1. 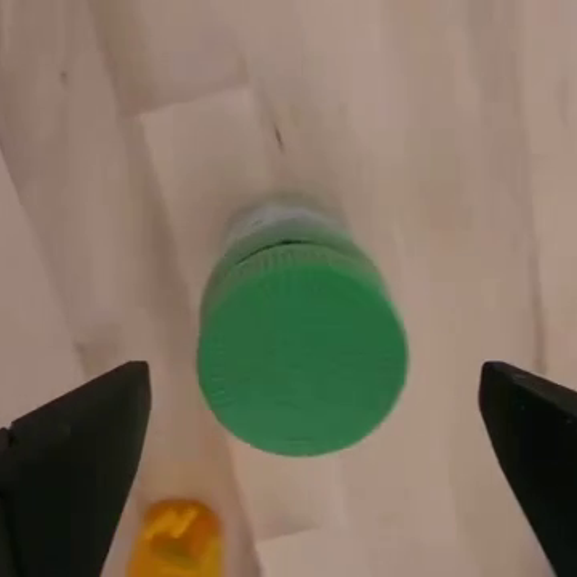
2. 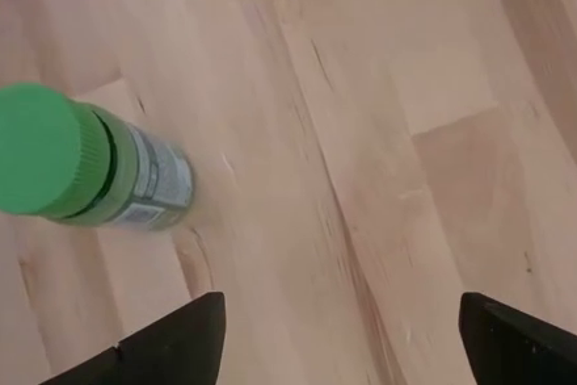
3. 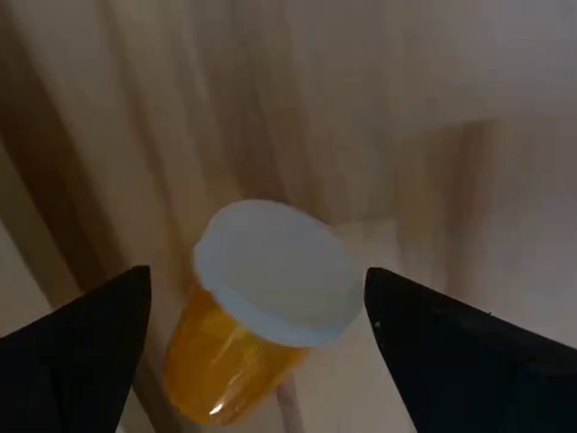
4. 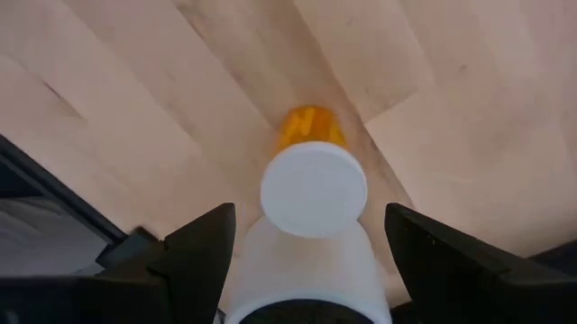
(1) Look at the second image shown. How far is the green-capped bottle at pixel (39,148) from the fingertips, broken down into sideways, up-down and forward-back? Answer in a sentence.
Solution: Reaching the green-capped bottle at pixel (39,148) means the fingers travel 95 millimeters to the left, 34 millimeters up and 39 millimeters forward.
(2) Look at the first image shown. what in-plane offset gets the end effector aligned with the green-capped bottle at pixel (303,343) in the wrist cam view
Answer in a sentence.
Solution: In the wrist camera view, aligning the jaws with the green-capped bottle at pixel (303,343) takes a move of 4 millimeters to the left and 11 millimeters up.
